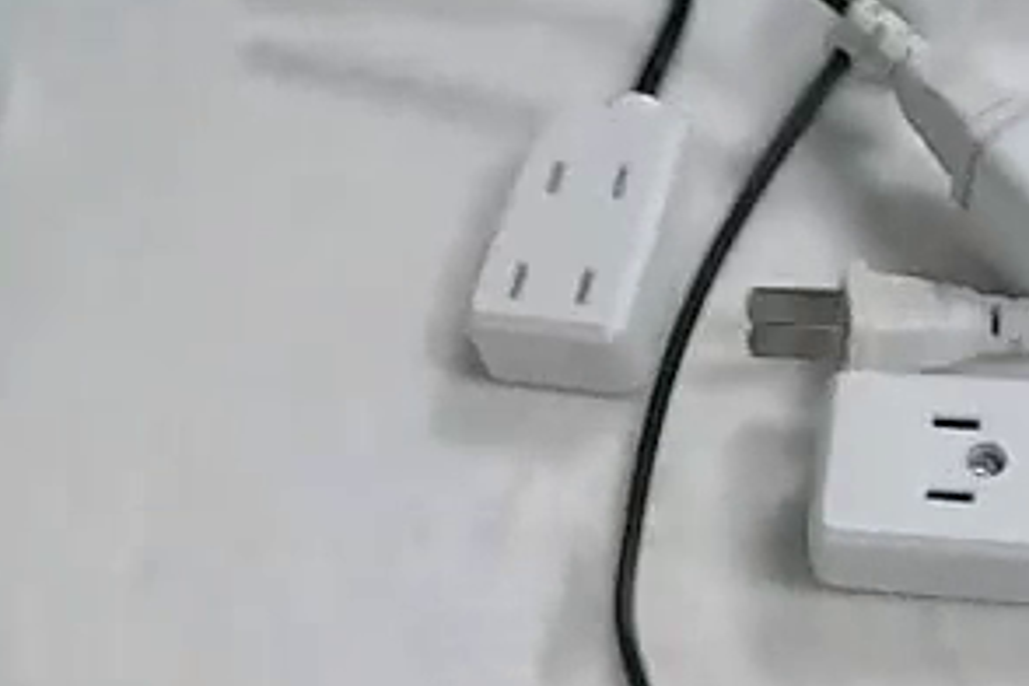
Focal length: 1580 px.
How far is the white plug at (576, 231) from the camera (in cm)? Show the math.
True span ≈ 5.1 cm
Opposite edges: (566, 385), (585, 106)
Apparent span = √((585 − 566)² + (385 − 106)²) = 280 px
Distance from the camera = focal length × true span ÷ apparent span = 1580 × 5.1 ÷ 280 = 28.8 cm
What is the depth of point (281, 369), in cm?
29.5
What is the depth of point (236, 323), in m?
0.303
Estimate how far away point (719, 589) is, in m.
0.255
